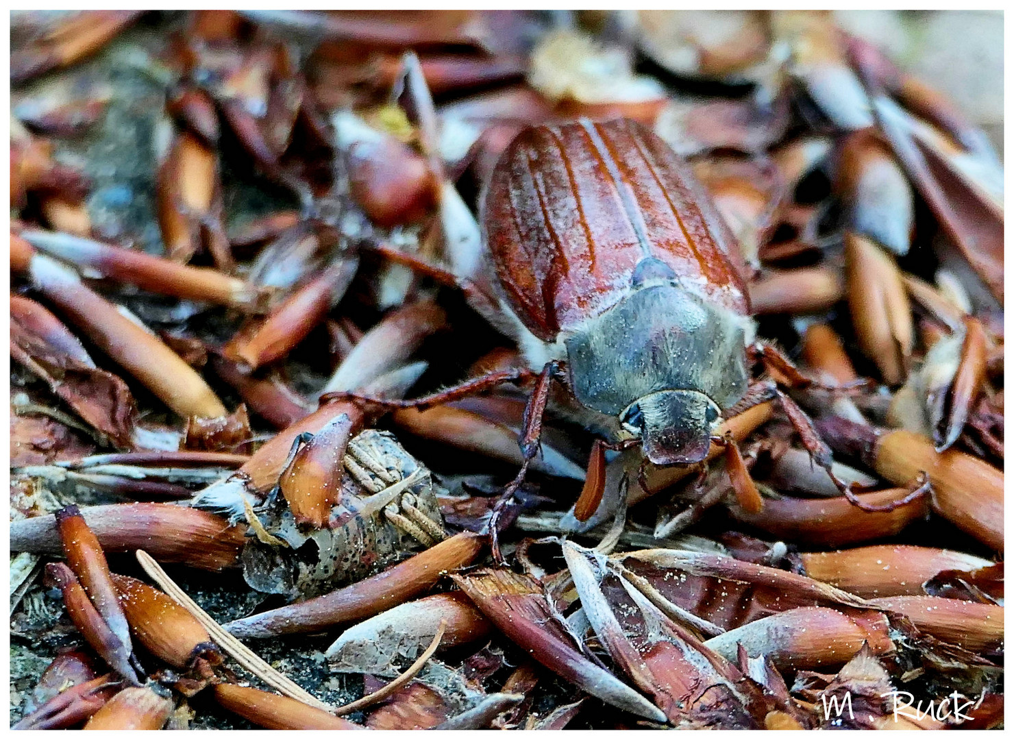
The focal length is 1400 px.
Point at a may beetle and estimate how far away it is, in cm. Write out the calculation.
Position in the image: (618, 294)
Edges: (512, 144), (877, 509)
Span in pixels = √((877 − 512)² + (509 − 144)²) = 516 px
True span ≈ 2.5 cm
Distance = focal length × true span / span in pixels = 1400 × 2.5 / 516 = 6.8 cm
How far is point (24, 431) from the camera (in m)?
0.063
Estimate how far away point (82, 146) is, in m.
0.079
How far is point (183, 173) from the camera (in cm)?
7.6
